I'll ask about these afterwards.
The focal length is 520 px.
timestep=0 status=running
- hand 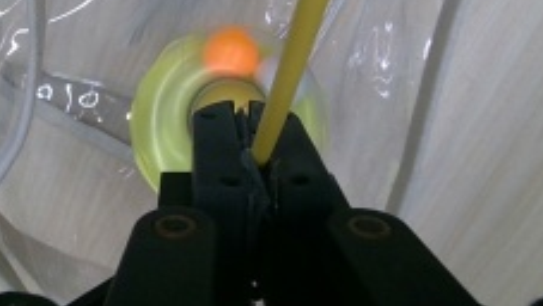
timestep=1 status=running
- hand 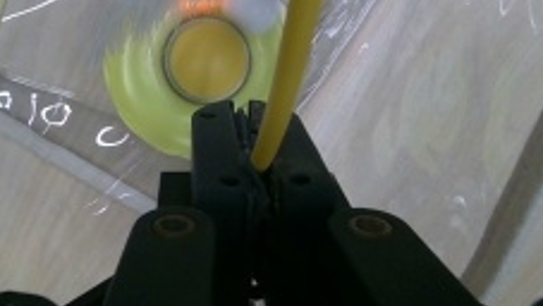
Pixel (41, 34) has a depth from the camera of 260 mm.
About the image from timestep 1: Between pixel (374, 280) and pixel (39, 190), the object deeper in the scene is pixel (39, 190).
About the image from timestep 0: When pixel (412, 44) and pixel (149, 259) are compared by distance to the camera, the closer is pixel (149, 259).
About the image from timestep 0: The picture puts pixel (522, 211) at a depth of 375 mm.
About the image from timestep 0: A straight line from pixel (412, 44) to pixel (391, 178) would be 88 mm long.
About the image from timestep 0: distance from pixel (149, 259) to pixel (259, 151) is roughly 41 mm
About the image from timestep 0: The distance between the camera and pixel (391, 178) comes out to 360 mm.
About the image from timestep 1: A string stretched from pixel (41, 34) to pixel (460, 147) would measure 240 mm.
